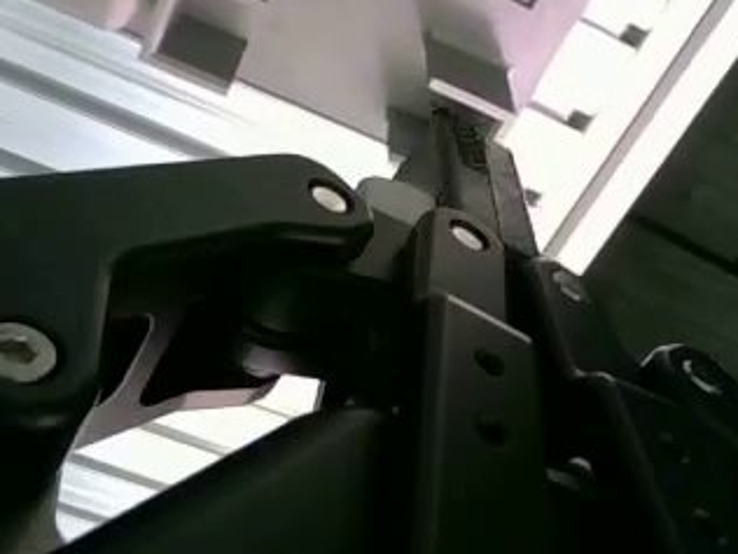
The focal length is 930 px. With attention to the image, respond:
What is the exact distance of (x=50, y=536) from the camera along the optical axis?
0.259 ft

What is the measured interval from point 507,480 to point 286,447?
0.020 metres

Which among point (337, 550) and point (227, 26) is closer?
point (337, 550)

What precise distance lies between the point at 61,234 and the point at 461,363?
0.136 ft

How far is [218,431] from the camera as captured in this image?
48.0 centimetres

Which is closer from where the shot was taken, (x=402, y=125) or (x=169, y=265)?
(x=169, y=265)

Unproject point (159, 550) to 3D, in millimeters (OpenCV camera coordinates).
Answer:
(-15, 20, 69)

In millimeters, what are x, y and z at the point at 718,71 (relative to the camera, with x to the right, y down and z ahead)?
(138, -81, 357)

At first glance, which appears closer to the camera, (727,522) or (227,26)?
(727,522)

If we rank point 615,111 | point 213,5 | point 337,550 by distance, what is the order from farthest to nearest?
point 615,111
point 213,5
point 337,550

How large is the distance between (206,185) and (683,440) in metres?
0.060

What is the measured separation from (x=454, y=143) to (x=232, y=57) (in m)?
0.194

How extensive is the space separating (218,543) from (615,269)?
142.1cm

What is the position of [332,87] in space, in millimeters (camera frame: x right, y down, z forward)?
(-14, -74, 361)

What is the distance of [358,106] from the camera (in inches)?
14.39

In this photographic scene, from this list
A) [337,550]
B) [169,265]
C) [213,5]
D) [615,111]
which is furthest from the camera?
[615,111]

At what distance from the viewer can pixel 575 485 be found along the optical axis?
3.82 inches

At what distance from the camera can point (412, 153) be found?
166 millimetres

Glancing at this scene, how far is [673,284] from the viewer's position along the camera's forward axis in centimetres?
144.9

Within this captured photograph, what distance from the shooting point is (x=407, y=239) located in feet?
0.420

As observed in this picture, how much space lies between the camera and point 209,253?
0.102 meters

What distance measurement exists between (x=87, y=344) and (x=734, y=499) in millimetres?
63

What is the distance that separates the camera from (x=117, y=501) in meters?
0.506
